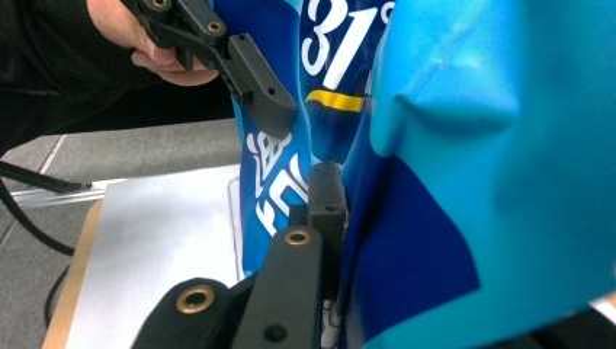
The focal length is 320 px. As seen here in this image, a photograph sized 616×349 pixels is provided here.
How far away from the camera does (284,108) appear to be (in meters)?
0.124

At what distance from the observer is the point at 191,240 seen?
35.1 centimetres

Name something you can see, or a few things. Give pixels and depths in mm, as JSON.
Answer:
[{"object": "bag", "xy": [465, 182], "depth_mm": 51}]

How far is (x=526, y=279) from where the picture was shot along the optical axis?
0.045 metres

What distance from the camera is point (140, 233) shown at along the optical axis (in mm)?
358

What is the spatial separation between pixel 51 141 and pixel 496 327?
185.9 cm

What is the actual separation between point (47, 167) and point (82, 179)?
0.620ft

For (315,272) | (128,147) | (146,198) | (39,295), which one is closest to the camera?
(315,272)

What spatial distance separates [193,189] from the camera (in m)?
0.404

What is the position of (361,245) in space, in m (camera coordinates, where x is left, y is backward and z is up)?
(-0.013, -0.075, -0.017)

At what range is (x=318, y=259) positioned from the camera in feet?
0.228

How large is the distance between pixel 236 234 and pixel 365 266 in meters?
0.303

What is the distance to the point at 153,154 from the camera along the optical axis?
136.3 centimetres

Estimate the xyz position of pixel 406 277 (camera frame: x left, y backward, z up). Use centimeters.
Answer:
(-1.9, -6.1, -2.0)

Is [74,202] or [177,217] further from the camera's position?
[74,202]

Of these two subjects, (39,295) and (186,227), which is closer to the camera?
(186,227)

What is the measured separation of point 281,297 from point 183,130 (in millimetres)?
1542

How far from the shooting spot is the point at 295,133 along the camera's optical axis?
12.7 cm
